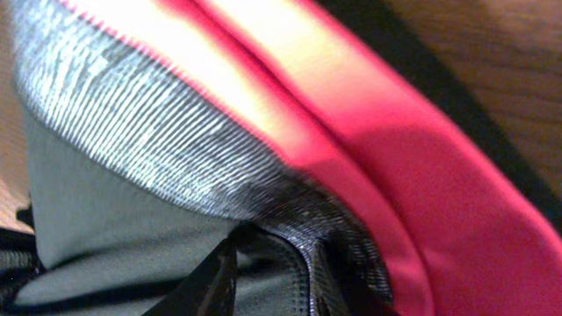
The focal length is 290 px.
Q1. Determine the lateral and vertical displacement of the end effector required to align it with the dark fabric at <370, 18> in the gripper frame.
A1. 2.7 centimeters to the right, then 7.3 centimeters up

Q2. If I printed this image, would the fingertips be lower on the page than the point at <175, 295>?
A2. no

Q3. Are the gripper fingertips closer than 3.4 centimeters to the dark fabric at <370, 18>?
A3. no

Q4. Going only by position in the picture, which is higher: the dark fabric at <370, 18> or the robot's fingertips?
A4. the dark fabric at <370, 18>

